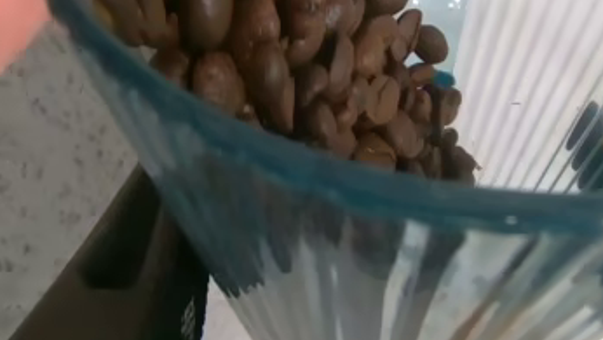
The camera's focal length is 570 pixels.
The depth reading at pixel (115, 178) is 0.225 m.
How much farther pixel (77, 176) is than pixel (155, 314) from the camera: 0.131 m.
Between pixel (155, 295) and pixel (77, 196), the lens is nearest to pixel (155, 295).
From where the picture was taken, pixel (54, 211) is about 0.201 m away.
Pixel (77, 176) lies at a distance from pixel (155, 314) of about 0.145 m.
